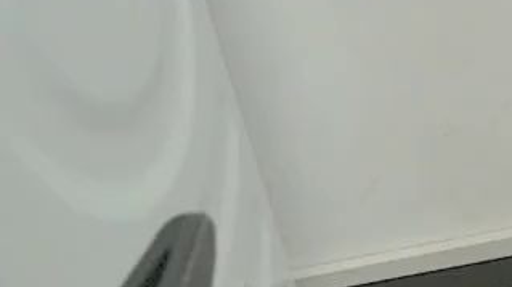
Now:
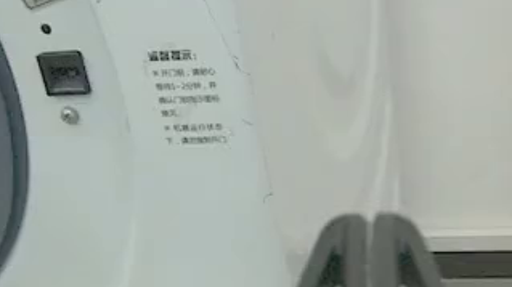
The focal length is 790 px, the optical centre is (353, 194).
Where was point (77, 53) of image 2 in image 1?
out of view
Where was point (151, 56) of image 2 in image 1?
out of view
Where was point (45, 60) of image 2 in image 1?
out of view
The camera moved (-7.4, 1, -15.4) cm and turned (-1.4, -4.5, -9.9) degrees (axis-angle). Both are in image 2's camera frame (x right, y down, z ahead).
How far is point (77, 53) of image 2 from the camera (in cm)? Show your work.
Match in image 1: out of view, so can't triangulate
Depth by eye ≈ 37.9 cm
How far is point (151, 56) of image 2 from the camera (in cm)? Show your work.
Match in image 1: out of view, so can't triangulate
Depth by eye ≈ 35.3 cm
